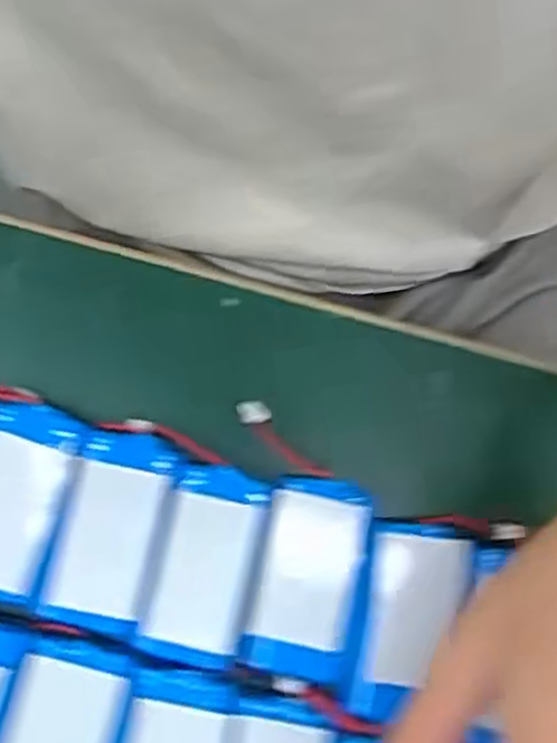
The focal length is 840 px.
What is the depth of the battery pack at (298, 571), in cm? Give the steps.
Edges: (336, 482), (292, 684)
True size ≈ 7.4 cm
Apparent size = √((336 - 292)² + (684 - 482)²) = 207 px
Depth = focal length · true size / apparent size = 840 · 7.4 / 207 = 30.0 cm
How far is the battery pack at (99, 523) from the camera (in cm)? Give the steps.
Edges: (137, 433), (84, 632)
True size ≈ 7.3 cm
Apparent size = √((137 - 84)² + (632 - 433)²) = 206 px
Depth = focal length · true size / apparent size = 840 · 7.3 / 206 = 29.8 cm
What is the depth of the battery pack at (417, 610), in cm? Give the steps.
Edges: (420, 524), (386, 724)
True size ≈ 7.2 cm
Apparent size = √((420 - 386)² + (724 - 524)²) = 203 px
Depth = focal length · true size / apparent size = 840 · 7.2 / 203 = 29.8 cm
